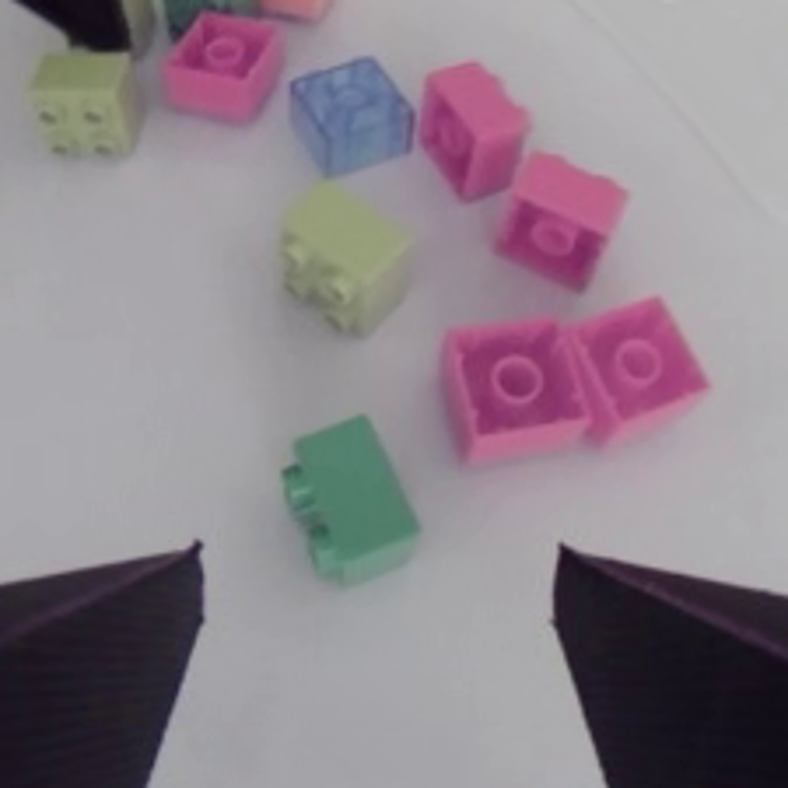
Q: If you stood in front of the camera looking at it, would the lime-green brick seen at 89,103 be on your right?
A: yes
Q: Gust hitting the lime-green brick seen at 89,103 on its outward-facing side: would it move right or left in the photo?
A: right
